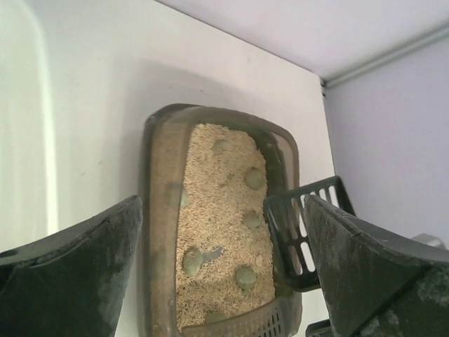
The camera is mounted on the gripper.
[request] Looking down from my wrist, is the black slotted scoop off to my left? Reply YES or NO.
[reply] NO
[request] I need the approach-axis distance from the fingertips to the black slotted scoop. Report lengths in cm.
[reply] 8.8 centimetres
